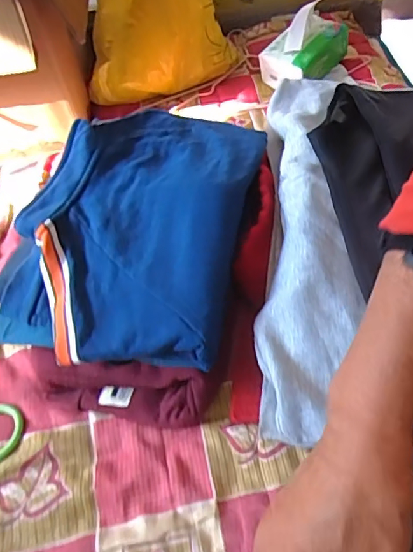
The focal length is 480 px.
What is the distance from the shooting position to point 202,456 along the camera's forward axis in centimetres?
46.0

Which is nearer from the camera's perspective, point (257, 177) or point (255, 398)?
point (255, 398)

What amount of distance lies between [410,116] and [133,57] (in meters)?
0.451

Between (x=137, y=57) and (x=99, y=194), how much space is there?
0.365m

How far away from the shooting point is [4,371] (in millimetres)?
544

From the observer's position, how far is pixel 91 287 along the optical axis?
483 millimetres

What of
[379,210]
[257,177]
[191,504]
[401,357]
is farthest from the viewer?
[257,177]

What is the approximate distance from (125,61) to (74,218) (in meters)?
0.391

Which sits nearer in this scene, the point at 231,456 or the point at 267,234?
the point at 231,456

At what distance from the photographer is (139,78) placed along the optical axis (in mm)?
787

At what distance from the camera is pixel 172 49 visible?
0.754 m

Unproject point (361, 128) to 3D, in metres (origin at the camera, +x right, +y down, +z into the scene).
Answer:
(0.190, -0.181, 0.556)

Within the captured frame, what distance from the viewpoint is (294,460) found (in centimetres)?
44.2

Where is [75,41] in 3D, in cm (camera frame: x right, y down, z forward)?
(-18.0, -32.5, 65.7)

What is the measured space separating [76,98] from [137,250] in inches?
13.39

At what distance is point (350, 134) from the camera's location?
0.544 metres

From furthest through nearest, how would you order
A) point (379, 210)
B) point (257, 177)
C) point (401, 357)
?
point (257, 177)
point (379, 210)
point (401, 357)

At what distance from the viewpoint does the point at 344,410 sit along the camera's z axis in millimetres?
257

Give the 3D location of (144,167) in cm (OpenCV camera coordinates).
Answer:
(-6.9, -12.5, 54.8)

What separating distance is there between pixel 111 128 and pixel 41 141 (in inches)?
8.87

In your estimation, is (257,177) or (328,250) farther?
(257,177)

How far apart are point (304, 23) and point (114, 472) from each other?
2.313 feet

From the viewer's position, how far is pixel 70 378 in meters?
0.499
